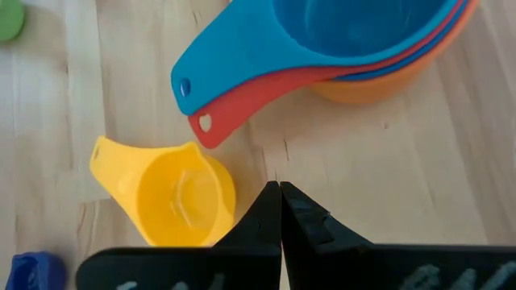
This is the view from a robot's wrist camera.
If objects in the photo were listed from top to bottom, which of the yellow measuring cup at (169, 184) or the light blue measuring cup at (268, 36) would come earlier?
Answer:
The light blue measuring cup
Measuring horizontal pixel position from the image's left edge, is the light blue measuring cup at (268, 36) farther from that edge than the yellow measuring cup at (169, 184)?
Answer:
Yes
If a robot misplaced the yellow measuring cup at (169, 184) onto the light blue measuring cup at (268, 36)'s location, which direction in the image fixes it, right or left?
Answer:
Left
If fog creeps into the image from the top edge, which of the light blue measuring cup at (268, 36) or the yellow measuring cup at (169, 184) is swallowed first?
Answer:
The light blue measuring cup
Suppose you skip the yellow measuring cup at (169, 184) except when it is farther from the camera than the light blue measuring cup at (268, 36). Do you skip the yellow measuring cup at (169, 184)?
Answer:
No
